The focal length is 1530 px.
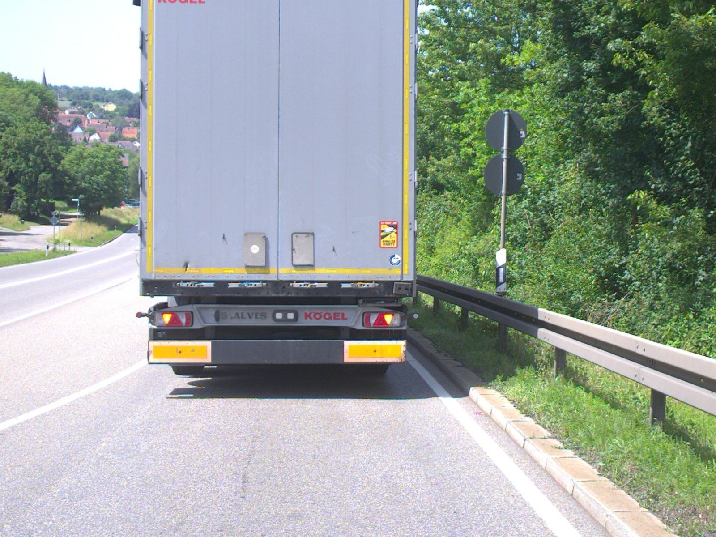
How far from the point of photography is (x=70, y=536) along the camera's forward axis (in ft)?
25.7

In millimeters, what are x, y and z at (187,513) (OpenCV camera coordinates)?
(-931, 1332, 8383)

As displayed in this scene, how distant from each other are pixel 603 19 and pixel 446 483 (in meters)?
12.4

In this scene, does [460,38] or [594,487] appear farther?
[460,38]

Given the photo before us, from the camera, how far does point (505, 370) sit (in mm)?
16153

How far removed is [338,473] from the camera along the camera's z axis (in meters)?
10.0

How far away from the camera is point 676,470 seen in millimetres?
9049

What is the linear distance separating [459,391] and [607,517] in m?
7.14

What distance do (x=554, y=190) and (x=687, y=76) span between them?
1030 centimetres

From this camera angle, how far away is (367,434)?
11.9 m

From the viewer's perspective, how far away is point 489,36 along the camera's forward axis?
37846mm

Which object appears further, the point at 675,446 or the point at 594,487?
the point at 675,446

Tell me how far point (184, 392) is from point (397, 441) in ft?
12.5

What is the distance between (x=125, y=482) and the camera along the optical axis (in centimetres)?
959

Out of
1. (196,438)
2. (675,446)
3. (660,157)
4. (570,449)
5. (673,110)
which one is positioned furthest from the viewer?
(660,157)

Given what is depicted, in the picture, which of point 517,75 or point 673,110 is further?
point 517,75

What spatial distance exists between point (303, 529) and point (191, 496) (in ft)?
3.52

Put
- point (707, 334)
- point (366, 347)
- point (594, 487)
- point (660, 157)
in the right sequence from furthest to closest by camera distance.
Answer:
point (660, 157), point (707, 334), point (366, 347), point (594, 487)

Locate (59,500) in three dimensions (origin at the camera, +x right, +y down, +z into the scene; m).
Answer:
(-1.73, 1.34, 8.90)

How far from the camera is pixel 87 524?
8272 mm

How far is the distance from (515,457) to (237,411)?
11.6 feet

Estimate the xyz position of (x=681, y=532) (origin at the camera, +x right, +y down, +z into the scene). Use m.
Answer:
(1.57, 1.27, 7.46)

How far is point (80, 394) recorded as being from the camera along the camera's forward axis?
1468 centimetres
